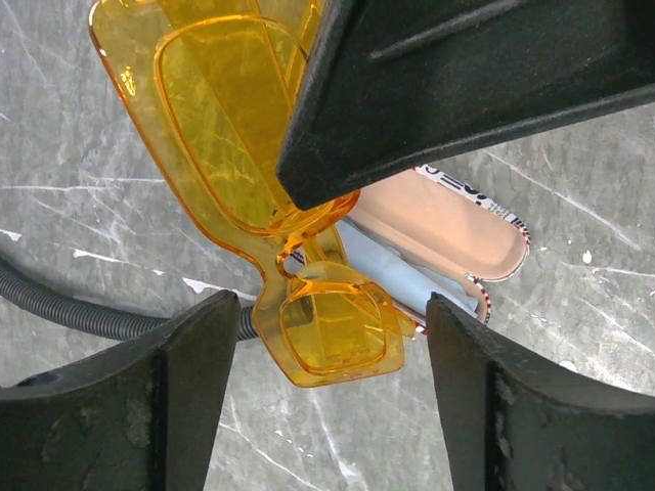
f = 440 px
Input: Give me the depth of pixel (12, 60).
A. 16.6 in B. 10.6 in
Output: A
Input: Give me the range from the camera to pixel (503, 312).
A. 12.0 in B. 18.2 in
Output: A
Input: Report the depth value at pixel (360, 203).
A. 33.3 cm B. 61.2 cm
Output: A
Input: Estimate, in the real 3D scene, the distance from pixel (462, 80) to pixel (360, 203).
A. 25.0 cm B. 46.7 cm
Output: A
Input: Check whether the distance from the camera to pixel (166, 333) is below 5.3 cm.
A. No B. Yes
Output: A
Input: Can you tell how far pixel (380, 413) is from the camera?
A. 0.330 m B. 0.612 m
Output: A
